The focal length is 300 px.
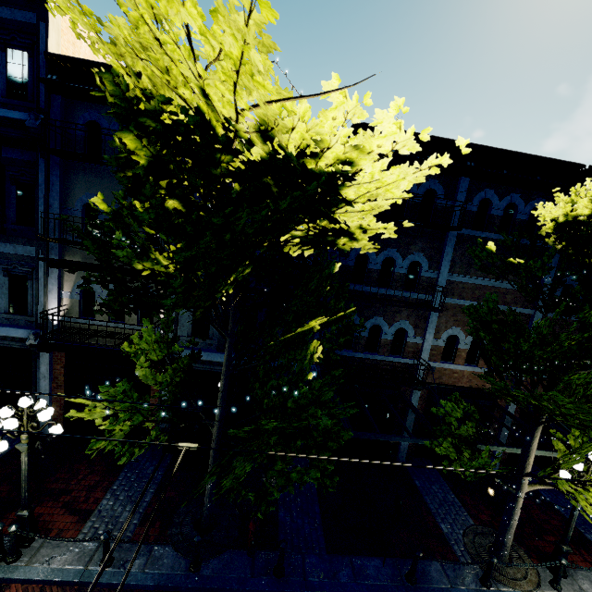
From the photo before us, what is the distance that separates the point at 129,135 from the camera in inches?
114

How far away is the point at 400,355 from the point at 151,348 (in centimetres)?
864

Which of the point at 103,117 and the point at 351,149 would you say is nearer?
the point at 351,149

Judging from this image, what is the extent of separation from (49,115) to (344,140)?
10.2 m

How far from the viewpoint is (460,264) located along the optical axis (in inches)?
423

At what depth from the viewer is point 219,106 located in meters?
2.84

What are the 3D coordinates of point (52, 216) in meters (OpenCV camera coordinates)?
(-7.87, -2.55, 9.55)

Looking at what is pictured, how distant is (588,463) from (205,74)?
11.7 m

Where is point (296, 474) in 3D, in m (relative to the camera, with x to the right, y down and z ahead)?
(0.01, 3.21, 5.34)

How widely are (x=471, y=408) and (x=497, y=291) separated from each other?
15.8 feet

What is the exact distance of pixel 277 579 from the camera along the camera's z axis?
23.0ft

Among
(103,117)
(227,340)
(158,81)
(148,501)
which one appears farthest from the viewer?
(103,117)

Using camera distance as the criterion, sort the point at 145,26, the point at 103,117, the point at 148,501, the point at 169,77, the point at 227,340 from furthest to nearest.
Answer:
1. the point at 103,117
2. the point at 148,501
3. the point at 227,340
4. the point at 169,77
5. the point at 145,26

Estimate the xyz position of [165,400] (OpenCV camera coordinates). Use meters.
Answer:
(-2.59, 2.06, 5.87)

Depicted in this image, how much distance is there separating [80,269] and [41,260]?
3.55 ft

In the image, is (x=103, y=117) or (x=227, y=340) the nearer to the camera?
(x=227, y=340)

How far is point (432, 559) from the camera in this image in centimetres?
809

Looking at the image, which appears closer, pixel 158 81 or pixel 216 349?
pixel 158 81

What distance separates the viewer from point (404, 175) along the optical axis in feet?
11.7

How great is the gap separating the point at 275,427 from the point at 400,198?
4.64 m

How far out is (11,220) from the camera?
9.86 metres

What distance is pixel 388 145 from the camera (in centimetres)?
311

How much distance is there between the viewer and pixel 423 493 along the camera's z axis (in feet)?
33.9
